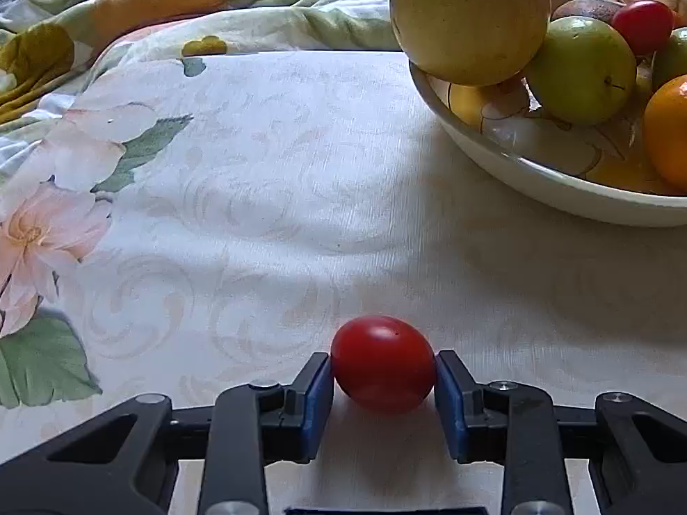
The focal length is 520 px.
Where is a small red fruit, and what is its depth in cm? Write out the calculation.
Location: (381, 381)
Edge pixels: (383, 315), (383, 413)
Size in the image = 413 - 315 = 98 px
True size ~ 2.7 cm
Depth = focal length * true size / size in the image = 520 * 2.7 / 98 = 14.3 cm
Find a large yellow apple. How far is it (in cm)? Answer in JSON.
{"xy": [468, 14], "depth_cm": 18.5}
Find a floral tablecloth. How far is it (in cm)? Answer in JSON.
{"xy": [244, 214], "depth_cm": 21.7}
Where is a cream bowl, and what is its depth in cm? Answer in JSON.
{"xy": [593, 196], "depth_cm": 17.3}
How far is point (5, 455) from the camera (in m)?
0.144
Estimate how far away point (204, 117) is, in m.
0.270
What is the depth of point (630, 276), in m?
0.185
